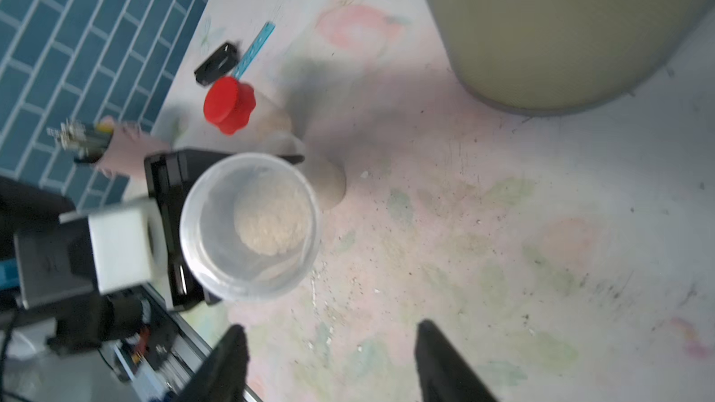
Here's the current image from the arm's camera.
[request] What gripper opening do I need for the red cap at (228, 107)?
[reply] 7 centimeters
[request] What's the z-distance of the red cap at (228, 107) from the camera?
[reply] 39 centimeters
